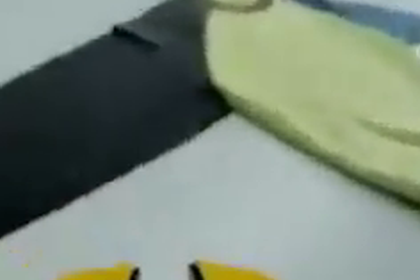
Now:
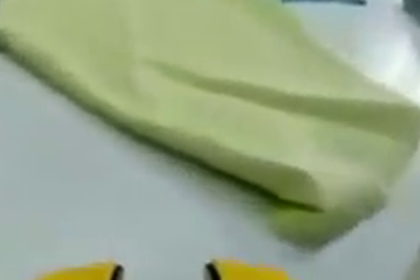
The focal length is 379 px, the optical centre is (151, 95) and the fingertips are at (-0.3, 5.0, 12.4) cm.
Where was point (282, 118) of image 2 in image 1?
out of view
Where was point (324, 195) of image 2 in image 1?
out of view
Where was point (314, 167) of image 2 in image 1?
out of view
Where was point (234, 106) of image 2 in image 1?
[410, 150]
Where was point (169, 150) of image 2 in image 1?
[383, 190]
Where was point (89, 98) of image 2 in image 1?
[320, 151]
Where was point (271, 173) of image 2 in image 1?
out of view
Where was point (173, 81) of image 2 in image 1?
[368, 131]
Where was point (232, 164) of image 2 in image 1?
out of view
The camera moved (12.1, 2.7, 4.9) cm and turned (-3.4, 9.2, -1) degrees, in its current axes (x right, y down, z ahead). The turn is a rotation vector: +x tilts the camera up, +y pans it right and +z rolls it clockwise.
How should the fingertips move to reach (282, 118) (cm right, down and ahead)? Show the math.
Match in image 1: out of view, so can't triangulate
Depth by eye ≈ 25.9 cm
Right of the camera ≈ 9.3 cm
Down from the camera ≈ 1.6 cm
From the fingertips = (right, down, depth) - fingertips = (9.3, 1.6, 25.9) - (-0.3, 5.0, 12.4) = (9.6, -3.4, 13.5) cm
Between the fingers? no
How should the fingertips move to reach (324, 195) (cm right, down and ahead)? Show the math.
Match in image 1: out of view, so can't triangulate
Depth by eye ≈ 18.0 cm
Right of the camera ≈ 9.1 cm
Down from the camera ≈ 5.2 cm
From the fingertips = (right, down, depth) - fingertips = (9.1, 5.2, 18.0) - (-0.3, 5.0, 12.4) = (9.4, 0.2, 5.6) cm
Between the fingers? no
